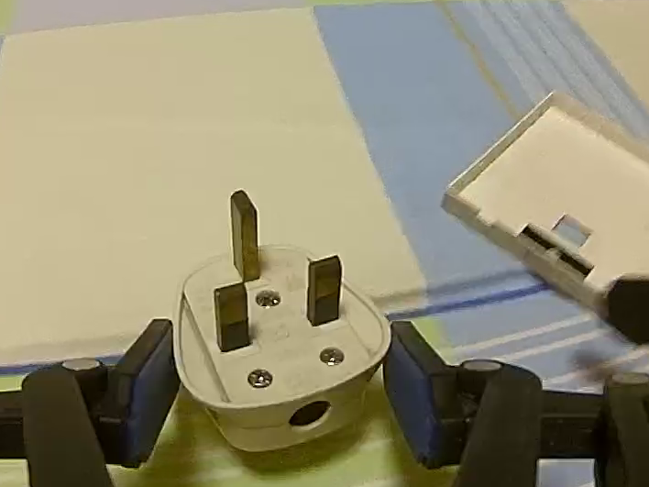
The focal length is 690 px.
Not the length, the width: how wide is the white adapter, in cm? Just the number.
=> 4.8
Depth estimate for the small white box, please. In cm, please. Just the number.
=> 24.1
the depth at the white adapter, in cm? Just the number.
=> 14.3
